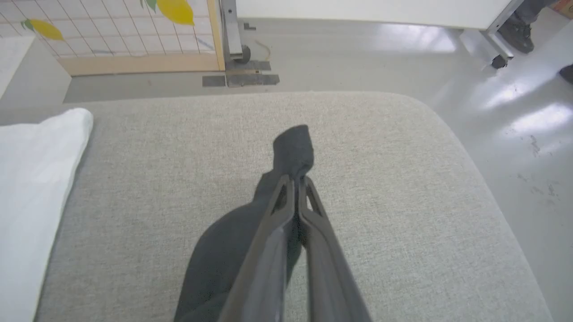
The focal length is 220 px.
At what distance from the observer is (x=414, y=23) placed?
0.909 m

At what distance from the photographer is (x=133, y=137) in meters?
0.199

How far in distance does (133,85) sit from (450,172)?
841 mm

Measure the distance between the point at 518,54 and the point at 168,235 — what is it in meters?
1.714

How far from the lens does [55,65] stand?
1.978 ft

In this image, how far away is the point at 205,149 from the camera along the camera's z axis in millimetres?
201

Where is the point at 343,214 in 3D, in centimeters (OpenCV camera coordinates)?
(4.8, 4.5, 18.6)

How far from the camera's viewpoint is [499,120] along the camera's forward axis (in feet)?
2.747

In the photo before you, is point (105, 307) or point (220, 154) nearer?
point (105, 307)

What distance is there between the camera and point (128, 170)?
0.591 feet

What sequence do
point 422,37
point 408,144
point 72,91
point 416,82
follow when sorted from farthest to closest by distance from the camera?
point 422,37, point 416,82, point 72,91, point 408,144

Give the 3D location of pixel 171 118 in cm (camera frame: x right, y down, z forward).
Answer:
(-11.6, -4.2, 22.0)

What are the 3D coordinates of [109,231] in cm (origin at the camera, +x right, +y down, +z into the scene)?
(-12.7, 5.1, 15.4)

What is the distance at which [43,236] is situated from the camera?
14.5cm

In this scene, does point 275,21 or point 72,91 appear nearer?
point 72,91

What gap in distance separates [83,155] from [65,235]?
6.8 cm

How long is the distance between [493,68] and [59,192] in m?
1.488

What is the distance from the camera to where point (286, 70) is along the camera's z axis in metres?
0.801

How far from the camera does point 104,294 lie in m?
0.136

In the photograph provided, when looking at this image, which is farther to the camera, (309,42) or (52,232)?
(309,42)

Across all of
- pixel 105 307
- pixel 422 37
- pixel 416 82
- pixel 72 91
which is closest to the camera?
pixel 105 307

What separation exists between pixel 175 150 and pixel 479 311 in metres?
0.282

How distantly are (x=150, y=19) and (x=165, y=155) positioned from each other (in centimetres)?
58.2
